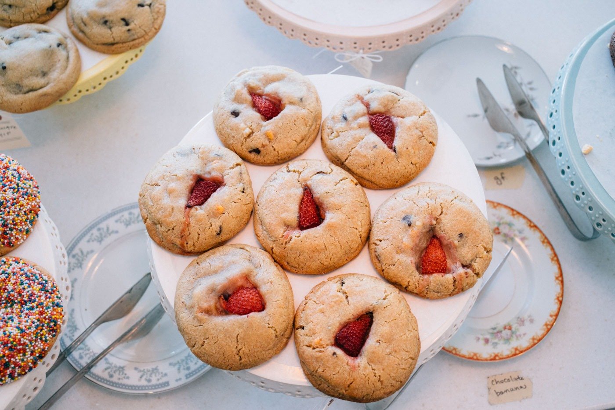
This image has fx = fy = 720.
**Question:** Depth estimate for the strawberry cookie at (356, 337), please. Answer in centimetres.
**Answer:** 52.9 centimetres

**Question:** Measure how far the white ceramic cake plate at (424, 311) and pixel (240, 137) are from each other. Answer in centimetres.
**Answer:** 20.2 centimetres

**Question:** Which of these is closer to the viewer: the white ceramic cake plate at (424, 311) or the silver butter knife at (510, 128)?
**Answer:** the white ceramic cake plate

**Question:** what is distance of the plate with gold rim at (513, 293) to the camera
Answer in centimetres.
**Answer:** 67.4 centimetres

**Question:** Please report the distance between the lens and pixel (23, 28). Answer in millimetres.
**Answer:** 680 millimetres

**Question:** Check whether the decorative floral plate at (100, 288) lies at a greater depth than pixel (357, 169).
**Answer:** yes

